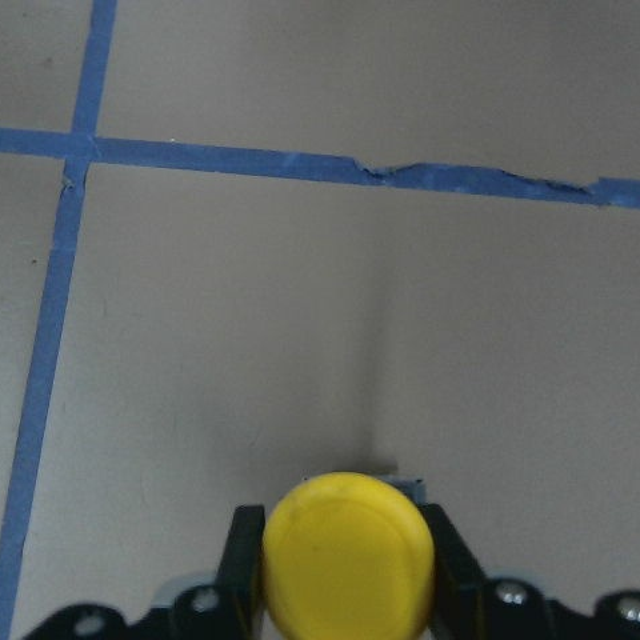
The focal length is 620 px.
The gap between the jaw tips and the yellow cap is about 1.4 inches.
